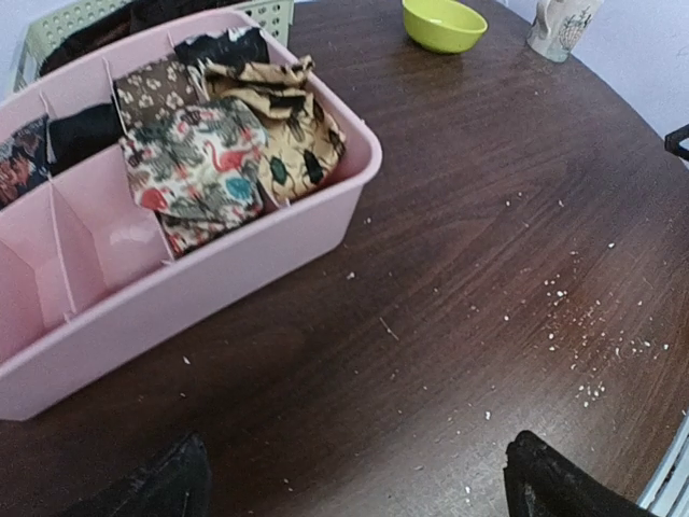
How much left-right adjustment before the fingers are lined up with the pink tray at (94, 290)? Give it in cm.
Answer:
left by 16.3 centimeters
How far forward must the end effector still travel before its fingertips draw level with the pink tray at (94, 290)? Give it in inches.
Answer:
3.9 inches
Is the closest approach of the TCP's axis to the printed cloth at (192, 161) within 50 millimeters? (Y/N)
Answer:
N
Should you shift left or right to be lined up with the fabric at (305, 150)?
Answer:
left
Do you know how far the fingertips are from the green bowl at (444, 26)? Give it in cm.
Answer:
43.4 centimeters
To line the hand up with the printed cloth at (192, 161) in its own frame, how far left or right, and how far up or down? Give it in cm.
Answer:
left by 8.5 centimeters; up by 6.8 centimeters
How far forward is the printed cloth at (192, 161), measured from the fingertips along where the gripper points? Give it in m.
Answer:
0.113 meters
